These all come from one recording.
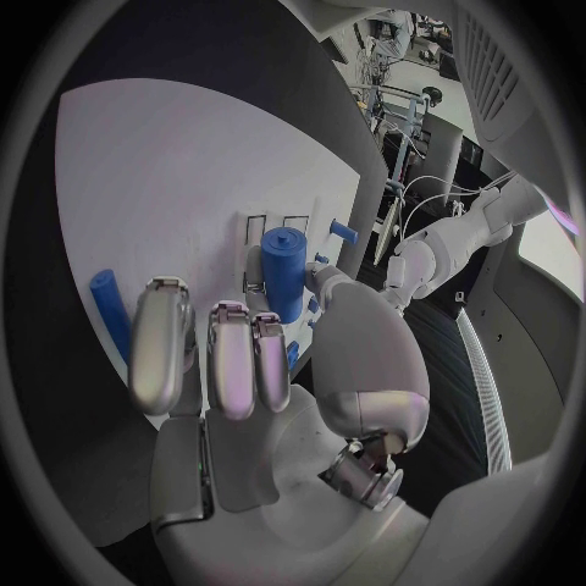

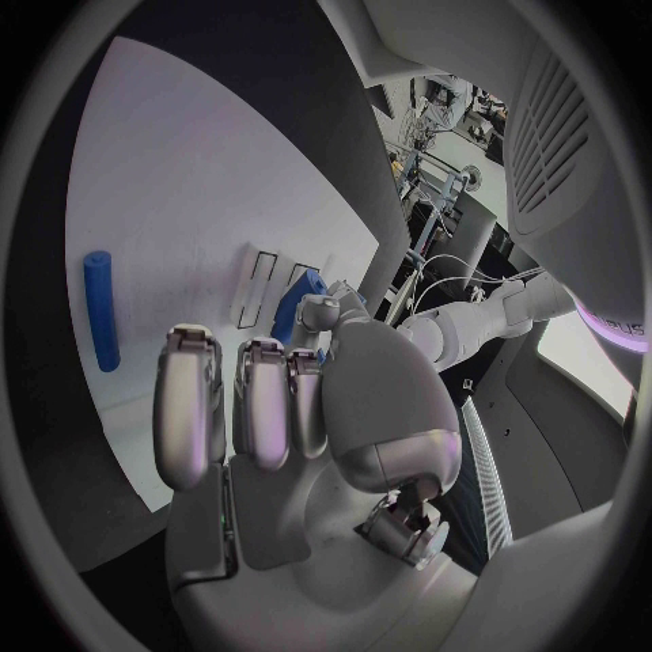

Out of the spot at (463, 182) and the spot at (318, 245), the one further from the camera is the spot at (463, 182).
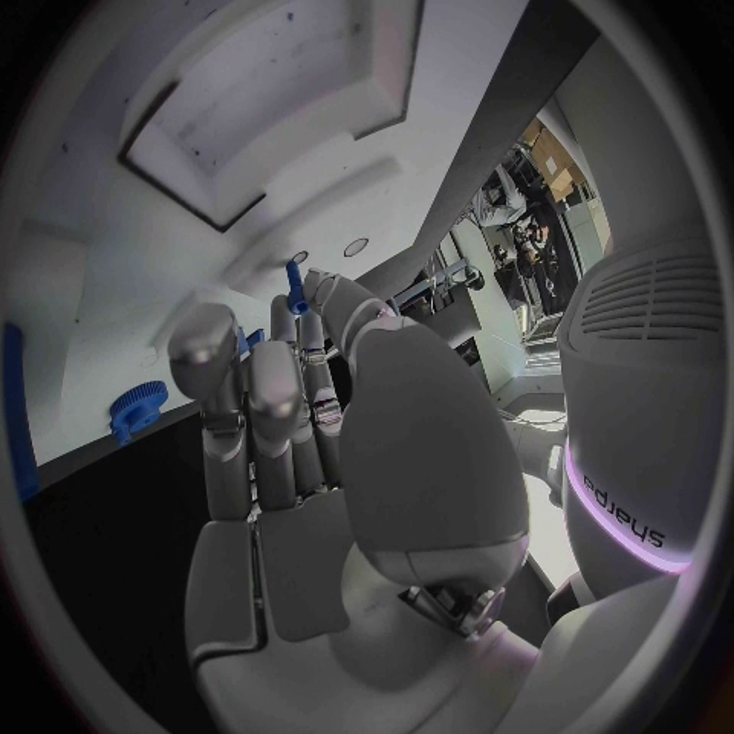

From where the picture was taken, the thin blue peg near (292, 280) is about 11.3 centimeters away.
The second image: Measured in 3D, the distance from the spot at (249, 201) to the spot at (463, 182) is 159.9 centimeters.
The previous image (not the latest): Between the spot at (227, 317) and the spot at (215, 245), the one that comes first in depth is the spot at (215, 245).
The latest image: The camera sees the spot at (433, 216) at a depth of 20.4 centimeters.
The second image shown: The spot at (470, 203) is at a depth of 97.9 centimeters.
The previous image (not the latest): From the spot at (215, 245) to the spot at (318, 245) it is 11.1 centimeters.
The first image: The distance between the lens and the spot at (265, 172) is 12.2 centimeters.
